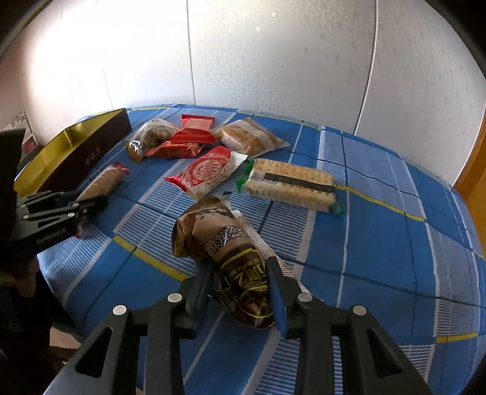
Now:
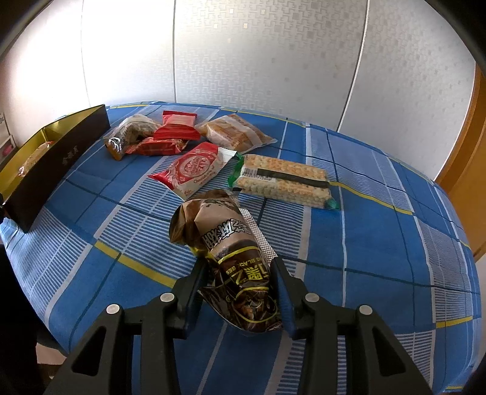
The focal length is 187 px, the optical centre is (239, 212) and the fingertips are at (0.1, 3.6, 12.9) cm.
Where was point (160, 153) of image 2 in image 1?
[177, 156]
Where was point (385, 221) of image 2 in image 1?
[393, 227]
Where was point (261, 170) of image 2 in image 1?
[268, 174]
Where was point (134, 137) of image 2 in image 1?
[153, 141]
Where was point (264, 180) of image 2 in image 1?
[270, 184]
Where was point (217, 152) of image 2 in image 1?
[230, 156]
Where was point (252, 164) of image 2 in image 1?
[260, 168]
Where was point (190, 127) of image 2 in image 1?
[206, 131]
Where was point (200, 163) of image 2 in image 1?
[213, 167]
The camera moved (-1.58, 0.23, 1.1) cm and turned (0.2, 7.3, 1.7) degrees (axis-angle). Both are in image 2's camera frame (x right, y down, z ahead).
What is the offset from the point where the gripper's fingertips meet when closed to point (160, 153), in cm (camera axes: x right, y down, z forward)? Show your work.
In image 1: (177, 156)
Lens distortion: too large to triangulate
Estimated depth ≈ 20.9 cm
Right of the camera ≈ -9.8 cm
Down from the camera ≈ -7.3 cm
Offset = (right, down, depth) - fingertips = (-9.8, -7.3, 20.9) - (0.1, 3.6, 12.9) = (-9.9, -10.9, 8.0) cm
If I closed now, would that point be between the fingertips? no
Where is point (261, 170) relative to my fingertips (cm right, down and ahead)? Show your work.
In image 1: (268, 174)
Lens distortion: small
Without the rotation = (268, 174) rotated by (-0.2, -7.3, -1.7) degrees = (243, 175)
Disparity in x = 243 - 261 = -18 px
Pixels from centre = 243 - 239 = 4 px
Depth = (focal length × move right - pixels from centre × move ahead) / disparity = (187 × (-1.58) - 4 × 1.1) / (-18) = (-295.46 - 4.4) / (-18) = -299.86 / (-18) = 16.7 cm
Right of the camera = (x - centre x) × depth / focal length = (261 - 239) × 16.7 / 187 = 2.0 cm
Down from the camera = (y - centre y) × depth / focal length = (170 - 212) × 16.7 / 187 = -3.8 cm
Offset = (right, down, depth) - fingertips = (2.0, -3.8, 16.7) - (0.1, 3.6, 12.9) = (1.9, -7.4, 3.8) cm
If I closed now, would that point be between the fingertips? no
